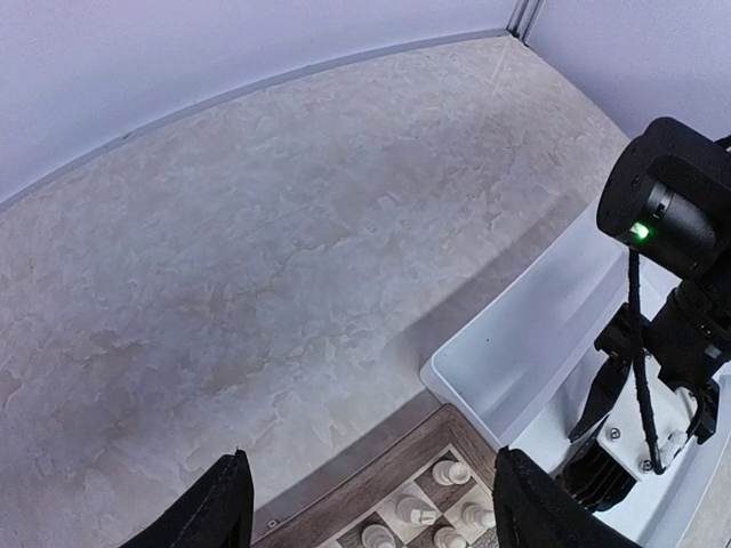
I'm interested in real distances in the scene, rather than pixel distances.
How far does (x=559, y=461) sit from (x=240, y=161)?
0.376 meters

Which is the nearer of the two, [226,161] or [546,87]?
[226,161]

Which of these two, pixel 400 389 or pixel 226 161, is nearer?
pixel 400 389

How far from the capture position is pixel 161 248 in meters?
0.306

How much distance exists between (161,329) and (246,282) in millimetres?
76

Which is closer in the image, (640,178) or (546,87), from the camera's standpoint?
(640,178)

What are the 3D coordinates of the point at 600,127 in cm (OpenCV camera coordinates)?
(32.4, -20.5, 47.1)

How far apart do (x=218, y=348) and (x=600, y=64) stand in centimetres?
66.9

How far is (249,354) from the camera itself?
10.93 inches

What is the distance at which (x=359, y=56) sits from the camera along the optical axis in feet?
1.547

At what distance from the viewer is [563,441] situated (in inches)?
10.63

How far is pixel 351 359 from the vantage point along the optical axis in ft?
0.939

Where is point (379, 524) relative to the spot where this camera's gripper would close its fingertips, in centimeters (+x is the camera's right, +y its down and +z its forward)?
(0.7, 10.1, 11.9)

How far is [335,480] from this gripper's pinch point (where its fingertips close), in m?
0.175

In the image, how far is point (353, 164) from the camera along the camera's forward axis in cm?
37.1

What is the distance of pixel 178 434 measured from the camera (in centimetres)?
24.4

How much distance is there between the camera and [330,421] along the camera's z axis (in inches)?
10.37

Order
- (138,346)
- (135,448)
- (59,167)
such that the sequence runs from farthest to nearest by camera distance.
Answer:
(59,167) > (138,346) > (135,448)

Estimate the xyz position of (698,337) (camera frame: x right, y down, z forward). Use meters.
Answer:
(0.186, 0.035, 0.171)

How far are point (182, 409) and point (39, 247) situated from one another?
216 millimetres

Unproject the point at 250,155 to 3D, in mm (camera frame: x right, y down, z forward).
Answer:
(-110, -113, 362)

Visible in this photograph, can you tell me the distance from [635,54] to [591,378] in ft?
1.638

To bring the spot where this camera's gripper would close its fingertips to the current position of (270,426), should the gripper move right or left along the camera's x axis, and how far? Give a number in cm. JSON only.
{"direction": "left", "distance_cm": 6.7}

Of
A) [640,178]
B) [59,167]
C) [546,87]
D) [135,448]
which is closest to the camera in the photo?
[640,178]

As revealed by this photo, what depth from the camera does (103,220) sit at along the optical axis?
0.310 m

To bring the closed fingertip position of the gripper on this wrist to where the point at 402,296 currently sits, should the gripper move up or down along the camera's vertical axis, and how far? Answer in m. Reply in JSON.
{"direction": "up", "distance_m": 0.034}

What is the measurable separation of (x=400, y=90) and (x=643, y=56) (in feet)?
1.286
